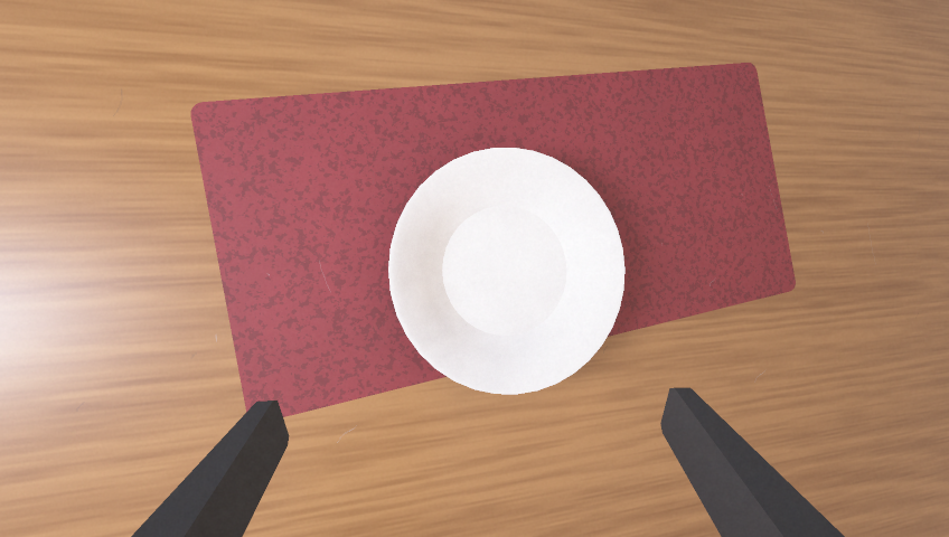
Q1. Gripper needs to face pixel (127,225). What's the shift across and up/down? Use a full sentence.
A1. Before approaching pixel (127,225), the arm must first move 204 millimetres left and 7 millimetres up.

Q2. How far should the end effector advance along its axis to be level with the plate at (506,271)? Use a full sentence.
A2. To be level with the plate at (506,271), the gripper must still advance 165 millimetres.

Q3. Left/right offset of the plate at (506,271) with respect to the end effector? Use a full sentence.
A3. The left-right offset of the plate at (506,271) with respect to the end effector is 26 millimetres right.

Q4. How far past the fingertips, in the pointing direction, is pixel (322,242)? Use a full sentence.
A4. The gripper's remaining advance to be level with pixel (322,242) is 156 millimetres.

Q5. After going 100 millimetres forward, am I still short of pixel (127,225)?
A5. yes

